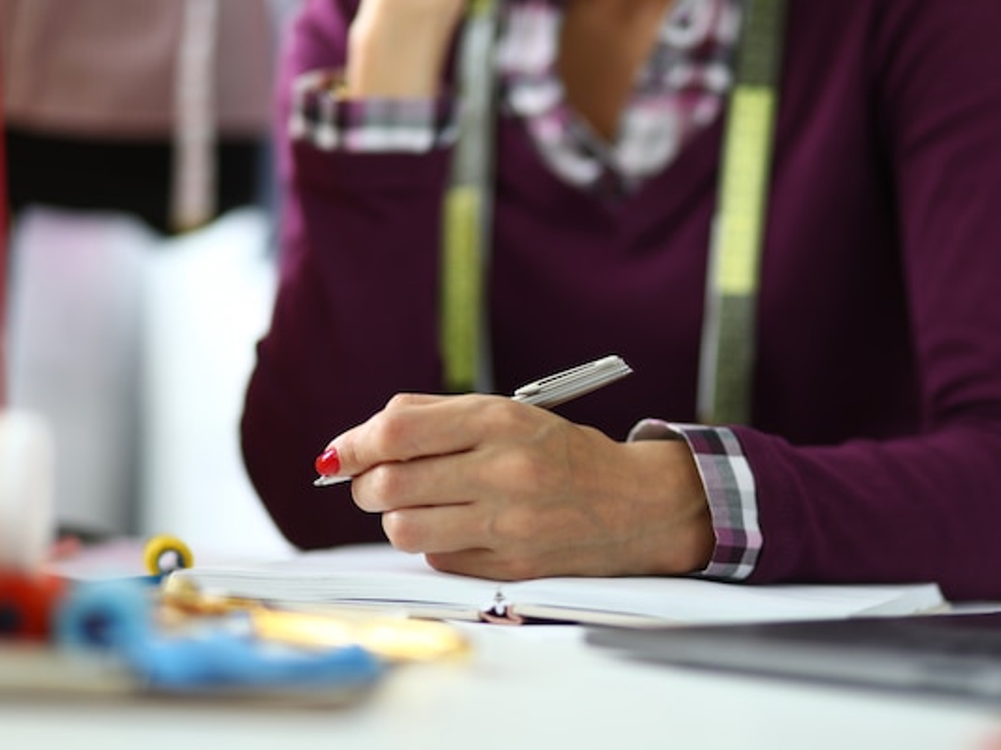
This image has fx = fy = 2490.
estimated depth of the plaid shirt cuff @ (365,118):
1.13 m
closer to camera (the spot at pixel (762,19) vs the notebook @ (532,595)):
The notebook @ (532,595)
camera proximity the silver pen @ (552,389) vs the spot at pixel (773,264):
The silver pen @ (552,389)
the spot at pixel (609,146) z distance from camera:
1.31 m
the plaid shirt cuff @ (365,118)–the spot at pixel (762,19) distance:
0.26 m
